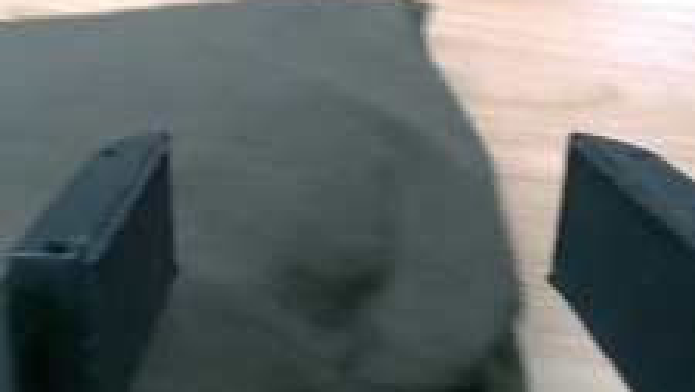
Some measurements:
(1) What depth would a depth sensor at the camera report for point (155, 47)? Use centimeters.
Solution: 15.3 cm
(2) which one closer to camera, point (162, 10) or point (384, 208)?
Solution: point (384, 208)
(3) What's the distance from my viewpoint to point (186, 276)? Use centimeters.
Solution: 11.8 cm
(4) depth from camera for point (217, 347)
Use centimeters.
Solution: 11.6 cm
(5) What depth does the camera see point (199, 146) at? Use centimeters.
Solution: 13.4 cm
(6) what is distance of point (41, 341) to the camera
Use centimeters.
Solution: 6.6 cm
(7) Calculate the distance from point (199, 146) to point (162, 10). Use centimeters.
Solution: 5.5 cm
